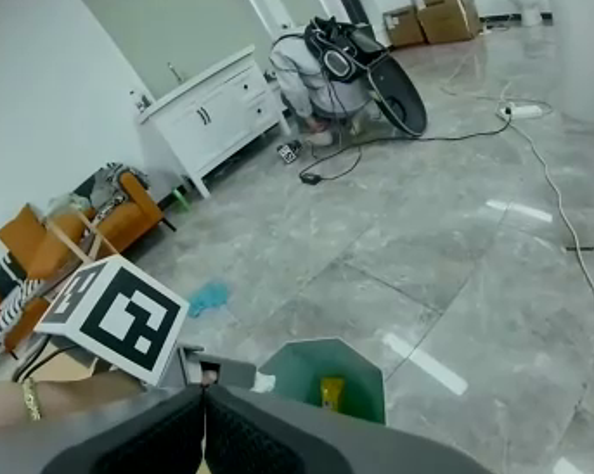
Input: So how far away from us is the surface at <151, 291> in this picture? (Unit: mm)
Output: About 145mm.
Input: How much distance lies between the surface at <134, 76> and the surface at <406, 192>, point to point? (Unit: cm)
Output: About 217.8cm.
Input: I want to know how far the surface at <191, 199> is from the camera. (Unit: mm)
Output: About 2067mm.
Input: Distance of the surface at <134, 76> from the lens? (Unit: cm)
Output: About 172.3cm.
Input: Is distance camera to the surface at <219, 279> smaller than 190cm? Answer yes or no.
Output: Yes.
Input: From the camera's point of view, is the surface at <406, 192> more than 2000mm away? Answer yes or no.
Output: No.
